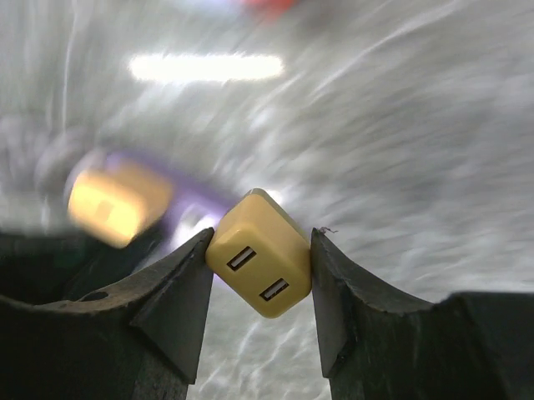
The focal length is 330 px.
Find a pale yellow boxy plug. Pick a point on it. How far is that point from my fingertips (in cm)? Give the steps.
Where the fingertips would meet: pixel (261, 239), depth ~ 14.9 cm
Pale yellow boxy plug: pixel (115, 204), depth ~ 18.2 cm
Ahead = object depth - fingertip depth = 18.2 - 14.9 = 3.3 cm
Right of the fingertips ~ -8.3 cm
Down from the fingertips ~ -1.5 cm
Distance = sqrt(ahead**2 + right**2 + down**2) = sqrt(3.3**2 + (-8.3)**2 + (-1.5)**2) = 9.1 cm
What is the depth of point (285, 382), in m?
0.294
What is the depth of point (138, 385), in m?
0.072
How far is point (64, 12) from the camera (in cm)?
23.0
